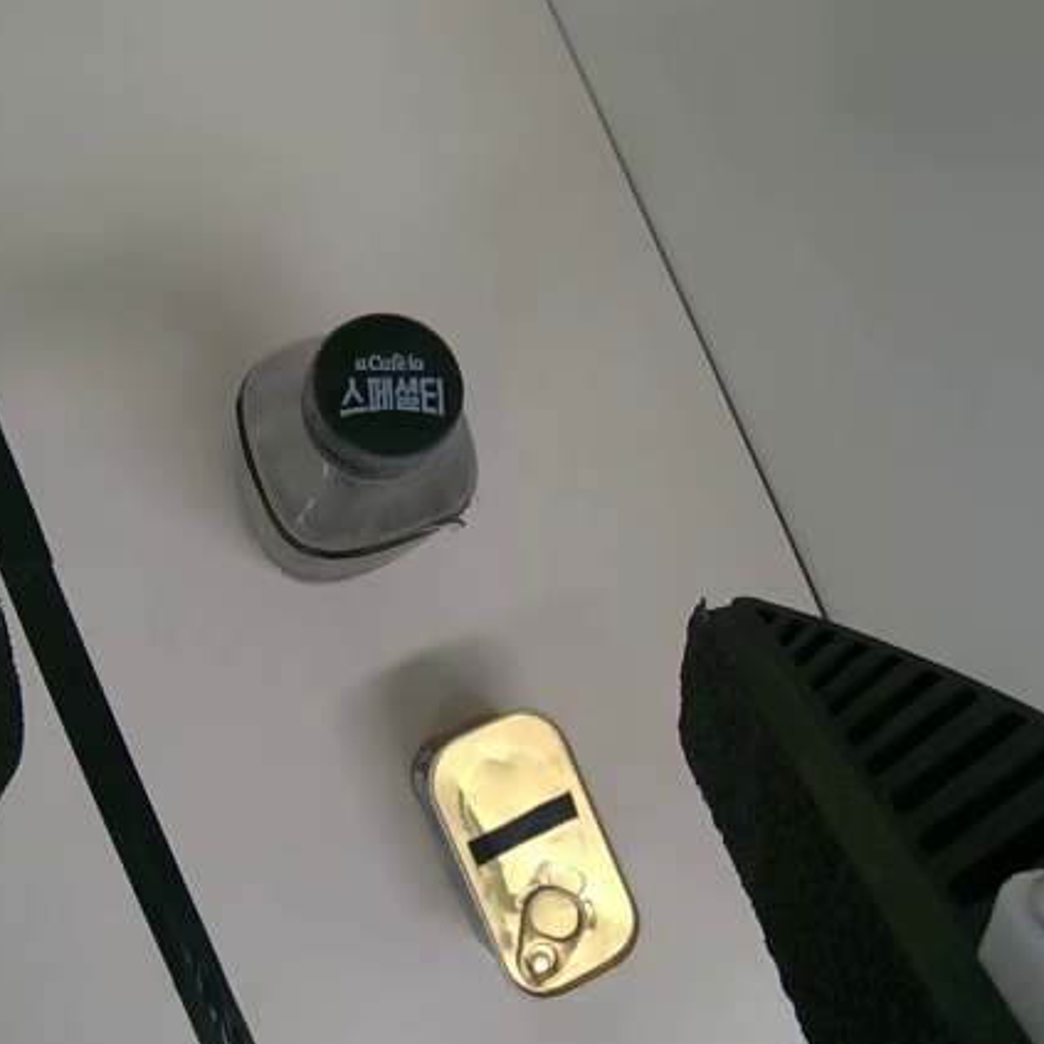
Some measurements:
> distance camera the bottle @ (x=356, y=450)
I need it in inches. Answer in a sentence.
The estimated depth of the bottle @ (x=356, y=450) from the camera is 9.5 inches.
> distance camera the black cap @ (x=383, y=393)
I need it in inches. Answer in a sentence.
The estimated depth of the black cap @ (x=383, y=393) from the camera is 9.6 inches.
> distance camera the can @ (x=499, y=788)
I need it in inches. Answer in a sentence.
The estimated depth of the can @ (x=499, y=788) from the camera is 14.0 inches.
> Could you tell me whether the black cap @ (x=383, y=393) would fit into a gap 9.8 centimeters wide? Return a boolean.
true
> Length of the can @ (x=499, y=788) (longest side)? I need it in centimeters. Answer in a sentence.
The overall length of the can @ (x=499, y=788) works out to 10.1 centimeters.
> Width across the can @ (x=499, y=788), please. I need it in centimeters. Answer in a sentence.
To fit around the can @ (x=499, y=788), the fingers should spread 5.8 centimeters.
